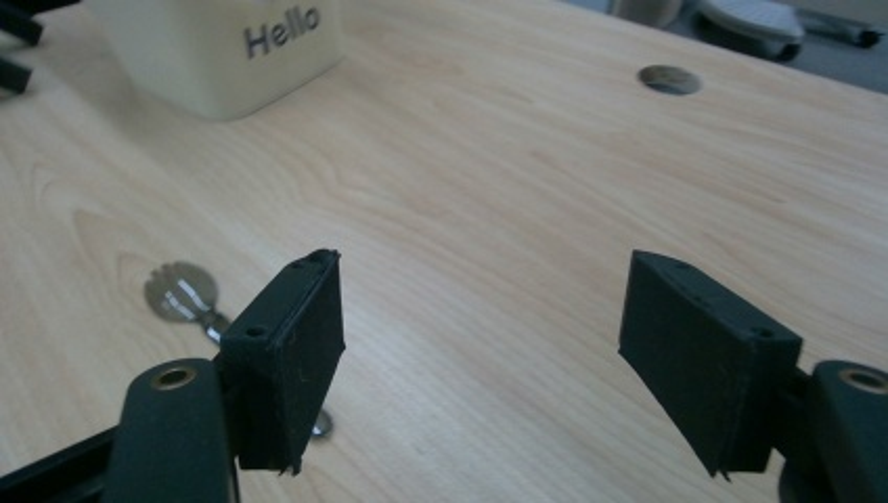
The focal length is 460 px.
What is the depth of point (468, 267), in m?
0.246
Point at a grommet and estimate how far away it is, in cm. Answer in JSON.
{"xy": [671, 80], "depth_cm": 37.7}
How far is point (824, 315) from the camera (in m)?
0.224
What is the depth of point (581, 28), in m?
0.444
